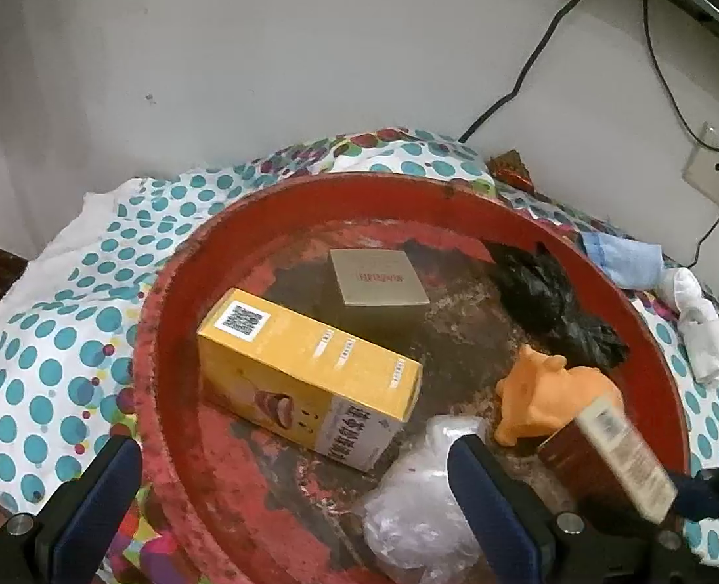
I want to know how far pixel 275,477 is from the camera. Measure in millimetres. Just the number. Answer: 160
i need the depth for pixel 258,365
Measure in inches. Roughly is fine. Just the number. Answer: 6
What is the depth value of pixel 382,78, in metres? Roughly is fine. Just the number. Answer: 0.44
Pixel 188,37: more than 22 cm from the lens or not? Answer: yep
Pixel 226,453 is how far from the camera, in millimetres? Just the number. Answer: 162
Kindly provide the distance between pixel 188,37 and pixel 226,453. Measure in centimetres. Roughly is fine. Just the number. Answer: 53
